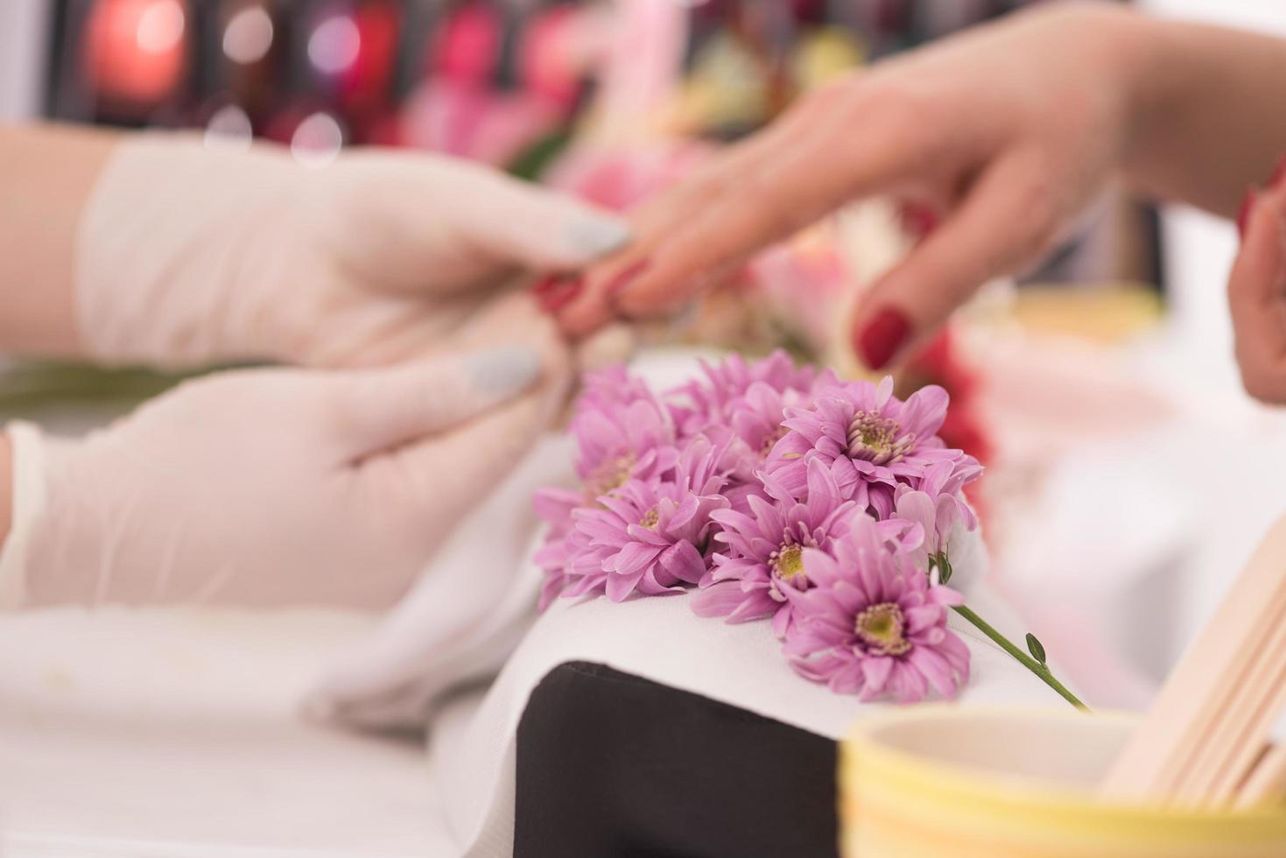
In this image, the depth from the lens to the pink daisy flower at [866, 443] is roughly forty-four centimetres.
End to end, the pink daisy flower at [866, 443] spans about five centimetres.
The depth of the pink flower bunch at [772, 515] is forty-three centimetres.
